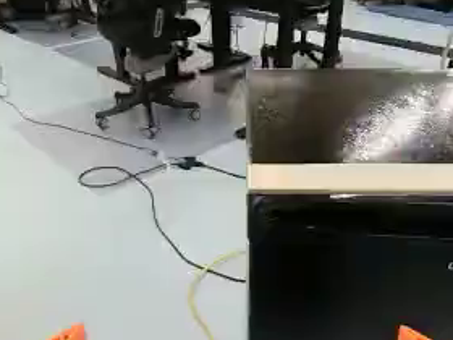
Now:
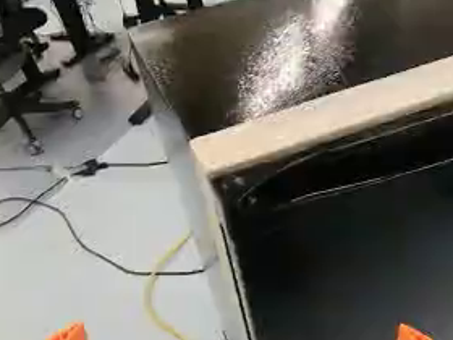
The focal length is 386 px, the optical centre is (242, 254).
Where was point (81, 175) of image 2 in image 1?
[178, 167]
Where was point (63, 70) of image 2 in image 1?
[198, 75]
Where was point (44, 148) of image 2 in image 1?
[158, 135]
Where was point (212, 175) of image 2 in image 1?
[249, 192]
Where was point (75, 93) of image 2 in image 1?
[199, 97]
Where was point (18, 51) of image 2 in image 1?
[167, 51]
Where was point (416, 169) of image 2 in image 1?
[408, 237]
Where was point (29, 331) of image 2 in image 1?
[90, 278]
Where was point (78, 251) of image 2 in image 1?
[152, 229]
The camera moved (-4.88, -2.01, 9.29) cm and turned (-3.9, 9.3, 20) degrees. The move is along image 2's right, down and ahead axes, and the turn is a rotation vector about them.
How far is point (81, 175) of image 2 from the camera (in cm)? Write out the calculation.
In image 1: (178, 167)
Lens distortion: small
Corrected for the turn = (178, 167) rotated by (3.9, -9.3, -20) degrees = (78, 175)
Disparity in x = 78 - 81 = -3 px, too small to triangulate
Depth ~ 176.4 cm
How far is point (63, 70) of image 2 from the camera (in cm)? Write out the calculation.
In image 1: (198, 75)
Lens distortion: small
Corrected for the turn = (198, 75) rotated by (3.9, -9.3, -20) degrees = (62, 73)
Disparity in y = 73 - 70 = 3 px, too small to triangulate
Depth ~ 278.6 cm
